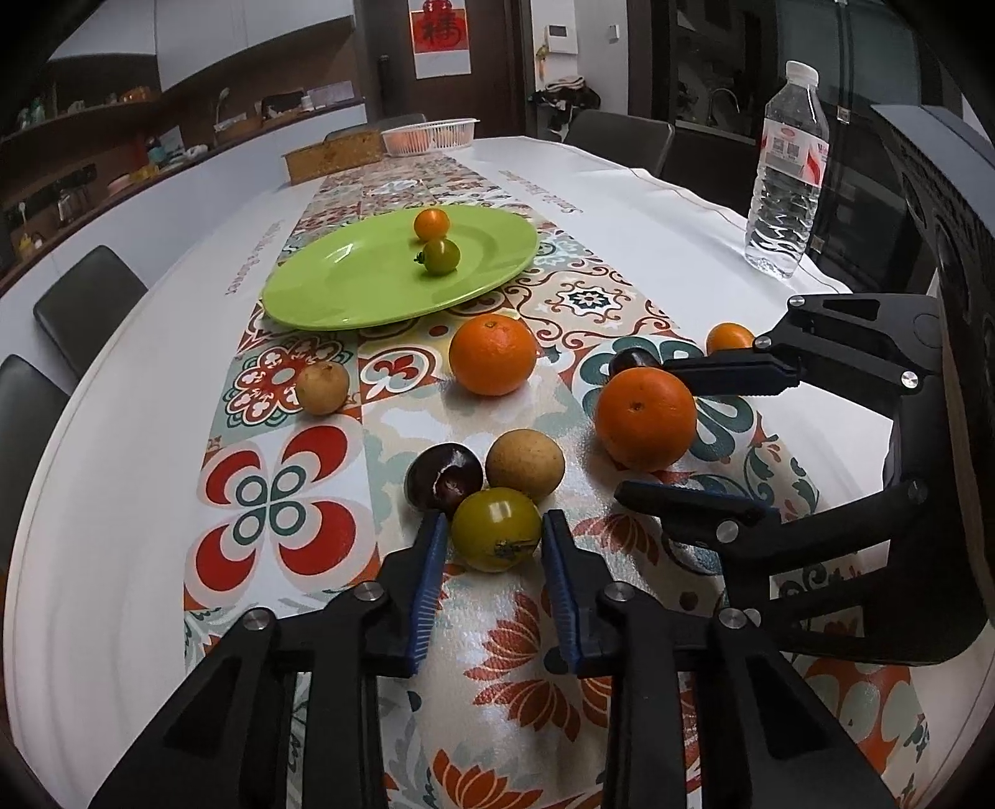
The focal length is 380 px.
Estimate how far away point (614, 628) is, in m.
0.070
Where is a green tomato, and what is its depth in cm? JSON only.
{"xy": [495, 529], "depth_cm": 11.2}
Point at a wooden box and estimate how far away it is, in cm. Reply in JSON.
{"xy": [360, 147], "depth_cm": 74.7}
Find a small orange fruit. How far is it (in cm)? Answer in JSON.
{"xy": [492, 352], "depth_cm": 16.0}
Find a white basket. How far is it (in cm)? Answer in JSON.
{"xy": [420, 139], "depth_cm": 74.5}
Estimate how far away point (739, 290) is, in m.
0.250
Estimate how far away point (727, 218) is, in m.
0.384
